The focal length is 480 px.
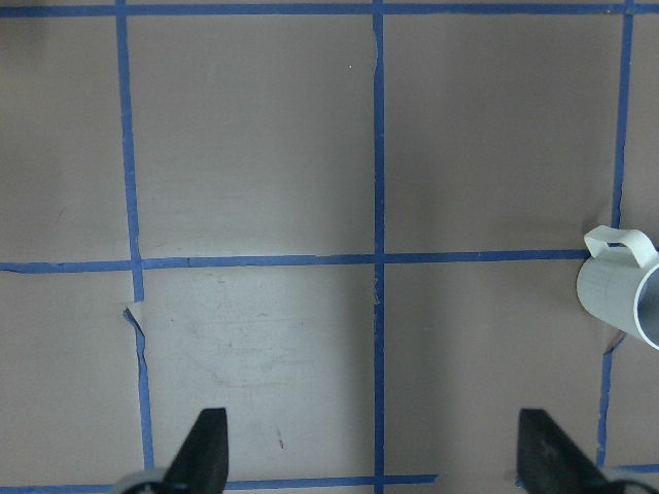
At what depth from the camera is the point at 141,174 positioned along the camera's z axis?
1.503 feet

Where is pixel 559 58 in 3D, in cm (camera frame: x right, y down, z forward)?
(21.8, -18.2, 45.9)

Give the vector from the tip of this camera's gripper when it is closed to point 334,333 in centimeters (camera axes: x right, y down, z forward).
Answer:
(-1.2, 3.1, 32.5)

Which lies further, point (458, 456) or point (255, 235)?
point (458, 456)

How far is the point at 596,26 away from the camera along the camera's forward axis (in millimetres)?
456

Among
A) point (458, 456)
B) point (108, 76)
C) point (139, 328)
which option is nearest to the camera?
point (108, 76)

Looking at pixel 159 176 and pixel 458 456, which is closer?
pixel 159 176

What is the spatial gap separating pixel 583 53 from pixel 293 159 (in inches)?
11.73

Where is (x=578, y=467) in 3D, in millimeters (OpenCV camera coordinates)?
(58, 52, 112)

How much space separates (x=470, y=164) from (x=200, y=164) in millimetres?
263

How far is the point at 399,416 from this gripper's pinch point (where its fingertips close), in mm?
363

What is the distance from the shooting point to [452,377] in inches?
19.51

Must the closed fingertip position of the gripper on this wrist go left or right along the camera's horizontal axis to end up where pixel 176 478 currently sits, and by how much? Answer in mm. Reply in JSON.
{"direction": "left", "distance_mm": 48}

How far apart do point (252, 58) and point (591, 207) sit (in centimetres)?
36.5

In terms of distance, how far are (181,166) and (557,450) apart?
0.415 meters

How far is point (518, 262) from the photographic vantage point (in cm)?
48.3

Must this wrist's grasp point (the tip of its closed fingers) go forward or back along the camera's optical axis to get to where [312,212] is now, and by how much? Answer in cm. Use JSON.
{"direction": "forward", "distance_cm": 30.8}

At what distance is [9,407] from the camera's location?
1.581ft

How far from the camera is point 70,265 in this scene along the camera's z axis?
466 mm

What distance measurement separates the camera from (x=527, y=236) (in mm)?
480

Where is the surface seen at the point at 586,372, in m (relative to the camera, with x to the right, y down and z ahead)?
(0.266, 0.133, 0.501)

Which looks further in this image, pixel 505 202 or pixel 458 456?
pixel 458 456

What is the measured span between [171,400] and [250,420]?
3.28 inches

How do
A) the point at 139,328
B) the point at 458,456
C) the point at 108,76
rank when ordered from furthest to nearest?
the point at 458,456, the point at 139,328, the point at 108,76

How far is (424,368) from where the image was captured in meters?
0.493

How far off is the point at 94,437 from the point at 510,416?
0.434 metres

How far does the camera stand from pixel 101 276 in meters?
0.469
